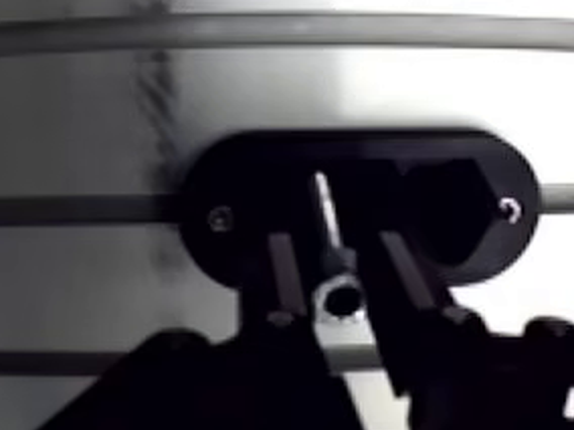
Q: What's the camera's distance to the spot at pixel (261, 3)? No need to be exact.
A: 20cm
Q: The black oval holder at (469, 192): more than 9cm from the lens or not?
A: yes
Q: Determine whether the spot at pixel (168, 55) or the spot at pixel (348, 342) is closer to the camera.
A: the spot at pixel (168, 55)
